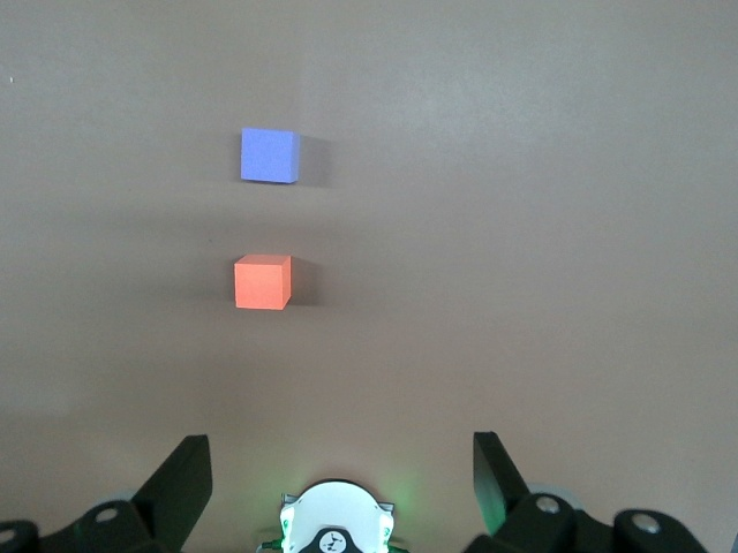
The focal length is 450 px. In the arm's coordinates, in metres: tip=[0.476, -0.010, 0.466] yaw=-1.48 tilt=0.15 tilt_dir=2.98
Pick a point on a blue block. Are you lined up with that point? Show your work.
Blue block: pixel (270, 152)
Where the gripper would land: (372, 234)
Offset right in the picture ≈ -0.118 m
Offset up in the picture ≈ 0.111 m
Picture right, in the arm's axes = (cos(yaw), sin(yaw)) = (cos(-1.48), sin(-1.48)) = (0.091, -0.996)
Picture up, in the arm's axes = (-sin(yaw), cos(yaw)) = (0.996, 0.091)
Move = offset right × picture right + offset up × picture up = -0.118 × (0.091, -0.996) + 0.111 × (0.996, 0.091) = (0.100, 0.128) m
Target = tip + move = (0.476, -0.010) + (0.100, 0.128) = (0.576, 0.118) m
Length of the move = √(0.100² + 0.128²) = 0.162 m
Lined up (within 0.02 m)? 0.162 ≥ 0.02, so no
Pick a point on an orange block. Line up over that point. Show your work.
Orange block: pixel (262, 275)
Where the gripper would land: (372, 234)
Offset right in the picture ≈ -0.140 m
Offset up in the picture ≈ -0.041 m
Picture right, in the arm's axes = (cos(yaw), sin(yaw)) = (cos(-1.48), sin(-1.48)) = (0.091, -0.996)
Picture up, in the arm's axes = (-sin(yaw), cos(yaw)) = (0.996, 0.091)
Move = offset right × picture right + offset up × picture up = -0.140 × (0.091, -0.996) + (-0.041) × (0.996, 0.091) = (-0.054, 0.136) m
Target = tip + move = (0.476, -0.010) + (-0.054, 0.136) = (0.422, 0.126) m
Length of the move = √((-0.054)² + 0.136²) = 0.146 m
Already lined up (within 0.02 m)? 0.146 ≥ 0.02, so no
